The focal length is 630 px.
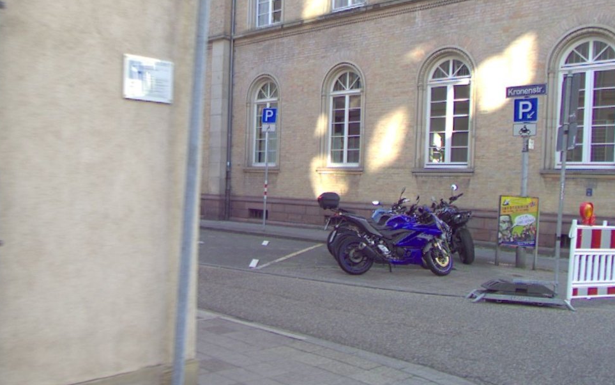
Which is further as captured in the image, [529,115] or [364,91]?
[364,91]

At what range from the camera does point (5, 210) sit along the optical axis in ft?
8.51

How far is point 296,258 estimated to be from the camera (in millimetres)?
12358

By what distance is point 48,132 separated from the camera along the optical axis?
2760 mm

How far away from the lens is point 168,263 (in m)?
11.1

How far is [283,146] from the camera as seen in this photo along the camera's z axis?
19241mm

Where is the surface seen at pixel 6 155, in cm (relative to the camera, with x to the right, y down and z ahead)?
(-131, -16, 259)

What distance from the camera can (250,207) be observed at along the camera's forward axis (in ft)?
65.9

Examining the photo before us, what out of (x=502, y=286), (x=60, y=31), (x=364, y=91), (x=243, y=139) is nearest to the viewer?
(x=60, y=31)

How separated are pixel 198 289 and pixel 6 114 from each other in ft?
20.2

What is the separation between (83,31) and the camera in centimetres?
288

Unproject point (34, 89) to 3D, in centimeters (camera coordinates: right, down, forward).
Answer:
(-123, -45, 270)

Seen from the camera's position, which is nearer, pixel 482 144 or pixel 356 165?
pixel 482 144

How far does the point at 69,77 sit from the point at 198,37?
0.75 metres

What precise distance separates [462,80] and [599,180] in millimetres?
4025

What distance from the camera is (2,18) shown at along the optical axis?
100 inches

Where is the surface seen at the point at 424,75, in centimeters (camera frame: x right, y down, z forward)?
(279, -277, 1635)

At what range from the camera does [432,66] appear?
16.3 metres

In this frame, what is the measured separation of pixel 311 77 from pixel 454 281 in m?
9.65

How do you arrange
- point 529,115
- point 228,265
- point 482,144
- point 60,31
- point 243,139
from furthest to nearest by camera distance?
point 243,139 > point 482,144 > point 529,115 > point 228,265 > point 60,31

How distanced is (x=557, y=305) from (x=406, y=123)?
8.43 metres

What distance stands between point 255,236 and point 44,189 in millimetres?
13587
